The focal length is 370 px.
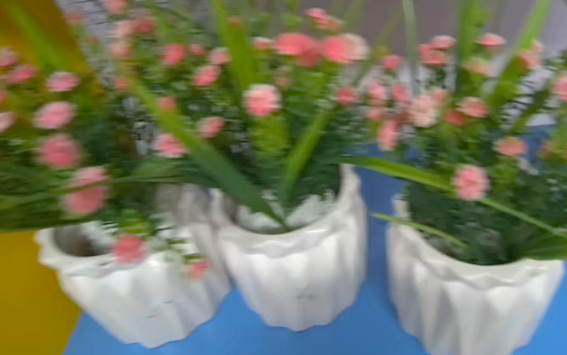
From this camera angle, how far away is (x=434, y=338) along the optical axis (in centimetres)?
19.7

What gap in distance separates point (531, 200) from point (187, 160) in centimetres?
15.0

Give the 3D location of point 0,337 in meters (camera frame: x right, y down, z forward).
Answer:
(-0.151, 0.081, 0.227)

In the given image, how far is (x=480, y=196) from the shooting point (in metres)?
0.117

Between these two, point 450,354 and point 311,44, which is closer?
point 311,44

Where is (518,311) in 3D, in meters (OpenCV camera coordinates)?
(0.113, 0.061, 0.165)

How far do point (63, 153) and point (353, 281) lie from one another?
0.163 metres

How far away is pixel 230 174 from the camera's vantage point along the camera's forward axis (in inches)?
6.67

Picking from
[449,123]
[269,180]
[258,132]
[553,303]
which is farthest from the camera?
[553,303]

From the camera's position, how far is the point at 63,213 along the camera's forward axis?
7.69 inches

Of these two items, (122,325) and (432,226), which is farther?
(122,325)

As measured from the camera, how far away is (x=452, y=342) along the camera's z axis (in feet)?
0.622

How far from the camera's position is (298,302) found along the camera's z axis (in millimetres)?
218

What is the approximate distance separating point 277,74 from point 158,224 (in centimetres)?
9.8

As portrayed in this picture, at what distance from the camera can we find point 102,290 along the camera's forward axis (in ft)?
0.706

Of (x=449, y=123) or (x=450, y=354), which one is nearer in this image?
(x=449, y=123)

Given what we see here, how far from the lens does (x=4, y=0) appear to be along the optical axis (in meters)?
0.236

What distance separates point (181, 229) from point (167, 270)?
0.023 metres

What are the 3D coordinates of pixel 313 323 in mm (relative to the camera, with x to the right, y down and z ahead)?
(21, 87, 235)

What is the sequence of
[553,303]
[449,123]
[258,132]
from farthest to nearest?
1. [553,303]
2. [258,132]
3. [449,123]

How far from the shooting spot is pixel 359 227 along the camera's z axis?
213mm

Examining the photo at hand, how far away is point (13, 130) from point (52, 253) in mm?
70

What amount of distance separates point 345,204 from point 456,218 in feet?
0.197
